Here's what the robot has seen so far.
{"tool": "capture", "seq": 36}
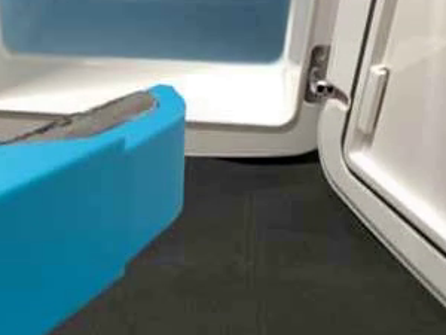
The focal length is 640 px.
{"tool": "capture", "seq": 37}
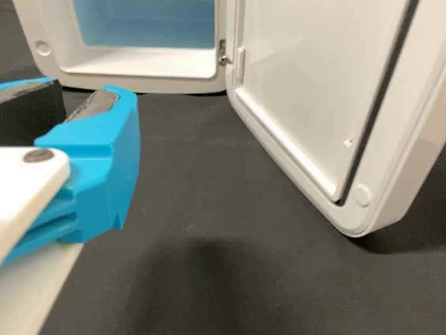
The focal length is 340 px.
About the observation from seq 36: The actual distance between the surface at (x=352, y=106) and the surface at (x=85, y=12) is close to 28.6 cm.
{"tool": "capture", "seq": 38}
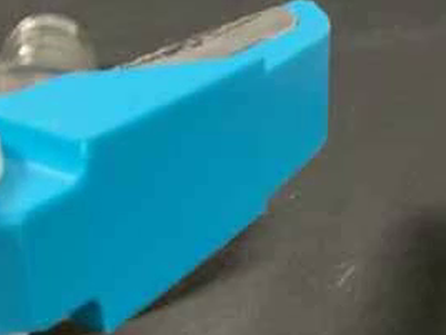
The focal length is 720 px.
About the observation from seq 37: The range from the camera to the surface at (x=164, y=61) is 50.3 cm.
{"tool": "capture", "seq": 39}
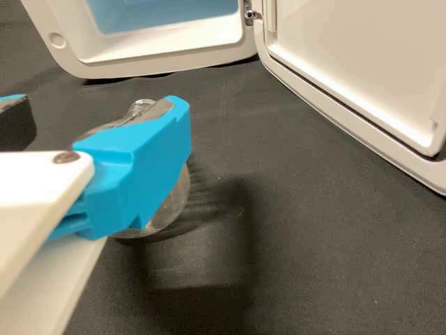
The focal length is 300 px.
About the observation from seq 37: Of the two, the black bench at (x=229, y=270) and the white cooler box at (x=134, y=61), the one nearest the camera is the black bench.
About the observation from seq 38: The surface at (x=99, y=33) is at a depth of 36.4 cm.
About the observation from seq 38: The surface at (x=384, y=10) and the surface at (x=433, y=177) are 10.9 cm apart.
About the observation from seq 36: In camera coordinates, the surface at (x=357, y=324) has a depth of 31.3 cm.
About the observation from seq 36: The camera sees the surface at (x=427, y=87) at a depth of 32.2 cm.
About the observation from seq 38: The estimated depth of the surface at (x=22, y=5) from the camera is 39.9 cm.
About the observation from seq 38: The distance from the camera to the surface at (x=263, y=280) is 23.5 cm.
